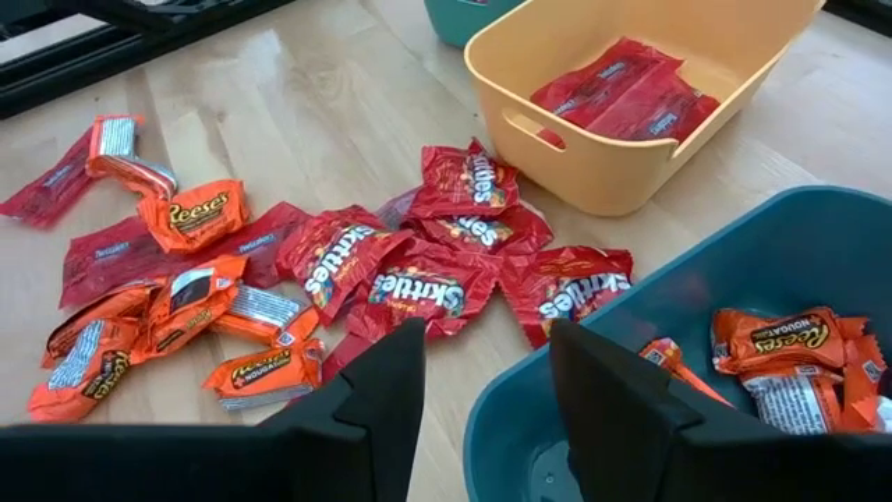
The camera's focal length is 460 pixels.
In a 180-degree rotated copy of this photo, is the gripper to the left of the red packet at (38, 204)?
Yes

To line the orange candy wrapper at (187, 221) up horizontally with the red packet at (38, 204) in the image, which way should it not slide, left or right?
Right

